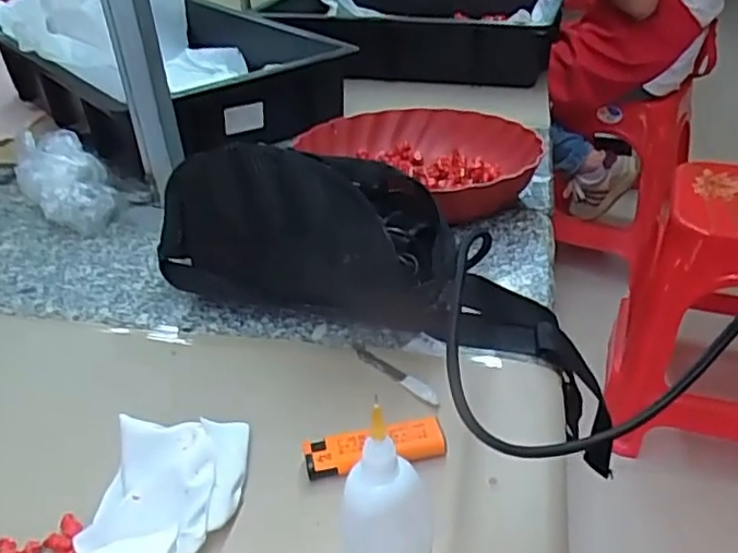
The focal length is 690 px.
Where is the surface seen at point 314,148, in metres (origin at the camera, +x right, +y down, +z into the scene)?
(-0.060, -0.144, 0.779)

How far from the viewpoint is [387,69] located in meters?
1.01

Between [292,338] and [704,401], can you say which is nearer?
[292,338]

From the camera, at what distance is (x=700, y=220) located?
3.734 ft

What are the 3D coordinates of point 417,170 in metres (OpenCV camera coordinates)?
(0.053, -0.115, 0.744)

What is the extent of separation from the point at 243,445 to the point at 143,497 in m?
0.06

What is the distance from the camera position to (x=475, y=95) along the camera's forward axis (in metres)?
1.03

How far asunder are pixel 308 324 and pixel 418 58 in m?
0.59

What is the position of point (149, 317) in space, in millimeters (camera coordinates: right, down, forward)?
(-171, 32, 544)

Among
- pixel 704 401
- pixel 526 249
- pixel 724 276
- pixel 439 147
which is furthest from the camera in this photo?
pixel 704 401

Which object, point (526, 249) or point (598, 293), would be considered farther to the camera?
point (598, 293)

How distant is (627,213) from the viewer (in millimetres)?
2038

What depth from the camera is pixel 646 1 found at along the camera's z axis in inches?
59.57

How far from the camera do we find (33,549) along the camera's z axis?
357 millimetres

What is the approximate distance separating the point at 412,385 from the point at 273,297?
0.14 metres

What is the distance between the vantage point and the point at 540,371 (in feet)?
1.50

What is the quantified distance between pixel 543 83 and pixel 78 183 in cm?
64.9

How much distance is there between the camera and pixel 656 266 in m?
1.24

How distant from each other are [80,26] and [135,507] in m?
0.53

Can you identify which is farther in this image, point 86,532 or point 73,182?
point 73,182

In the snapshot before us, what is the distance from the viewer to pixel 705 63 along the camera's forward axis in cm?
173.0

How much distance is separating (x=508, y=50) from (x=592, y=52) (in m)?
0.75

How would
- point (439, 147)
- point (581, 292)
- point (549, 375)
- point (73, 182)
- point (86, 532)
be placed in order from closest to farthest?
point (86, 532)
point (549, 375)
point (73, 182)
point (439, 147)
point (581, 292)
